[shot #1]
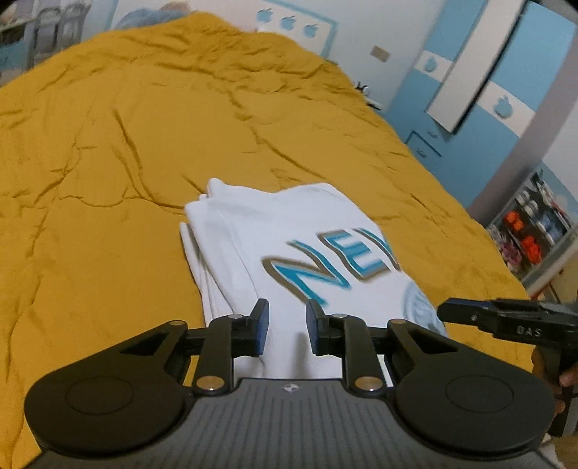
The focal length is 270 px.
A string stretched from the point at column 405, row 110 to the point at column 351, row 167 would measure one thousand eight hundred forty-two millimetres.
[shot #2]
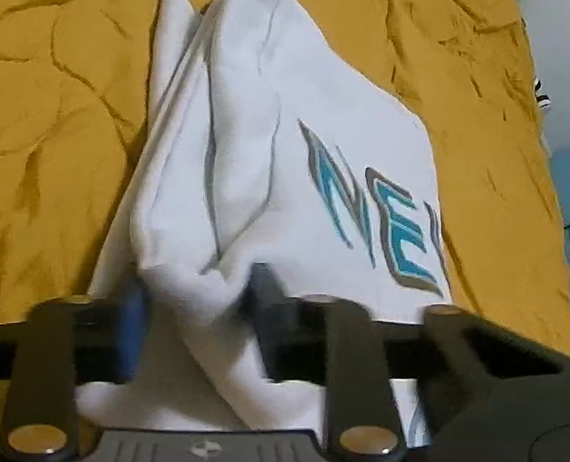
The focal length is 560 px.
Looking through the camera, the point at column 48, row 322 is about ninety-two millimetres away.
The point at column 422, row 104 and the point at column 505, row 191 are two hundred forty-five millimetres apart.
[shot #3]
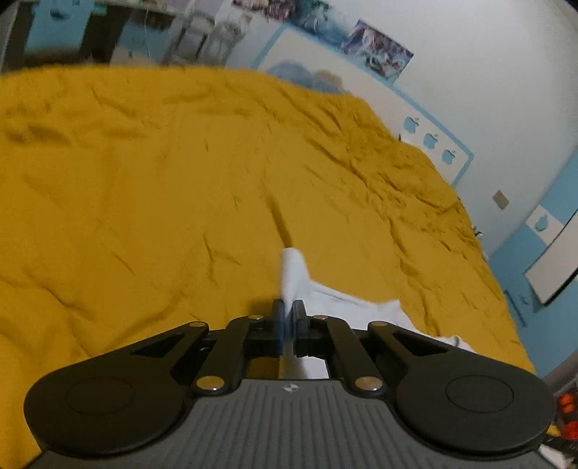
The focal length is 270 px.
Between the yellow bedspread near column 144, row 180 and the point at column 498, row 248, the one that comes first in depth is the yellow bedspread near column 144, row 180.
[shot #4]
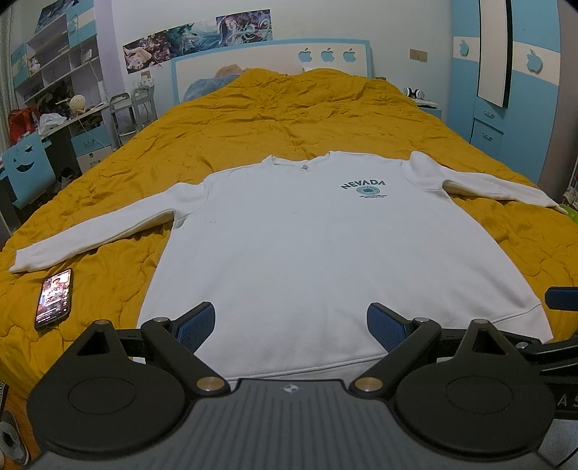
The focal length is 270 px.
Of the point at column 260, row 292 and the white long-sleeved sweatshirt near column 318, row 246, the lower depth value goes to the point at column 260, row 292.
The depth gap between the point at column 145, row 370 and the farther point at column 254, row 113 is one thousand one hundred forty millimetres.
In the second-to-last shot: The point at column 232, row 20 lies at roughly one thousand three hundred seventy-three millimetres from the camera.
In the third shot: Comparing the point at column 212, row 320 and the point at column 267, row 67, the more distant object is the point at column 267, row 67.
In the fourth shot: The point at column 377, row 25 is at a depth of one thousand five hundred twenty-five millimetres.
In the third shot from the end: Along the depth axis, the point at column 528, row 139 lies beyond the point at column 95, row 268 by nine hundred ninety-one millimetres.
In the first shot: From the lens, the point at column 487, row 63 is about one thousand one hundred eight millimetres away.
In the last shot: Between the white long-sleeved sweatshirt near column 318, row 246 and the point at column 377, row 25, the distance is two thousand one hundred sixty-one millimetres.
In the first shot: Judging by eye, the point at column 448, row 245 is four hundred fifty-six millimetres from the camera.
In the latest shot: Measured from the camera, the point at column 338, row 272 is three hundred seven millimetres away.
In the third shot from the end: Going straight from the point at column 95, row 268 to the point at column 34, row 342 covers eighty-nine millimetres.
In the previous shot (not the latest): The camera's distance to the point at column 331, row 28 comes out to one thousand three hundred twenty-one millimetres.
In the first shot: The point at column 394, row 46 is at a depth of one thousand six hundred forty-four millimetres.
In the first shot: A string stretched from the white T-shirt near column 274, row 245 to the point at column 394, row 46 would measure two thousand two hundred sixty millimetres.
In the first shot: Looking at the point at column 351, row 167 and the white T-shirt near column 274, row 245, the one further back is the point at column 351, row 167.
